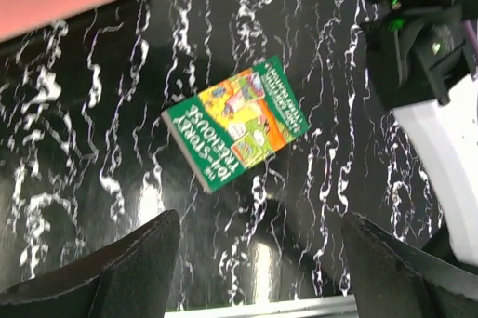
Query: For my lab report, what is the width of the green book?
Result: 5.1 in
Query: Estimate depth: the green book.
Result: 21.2 in
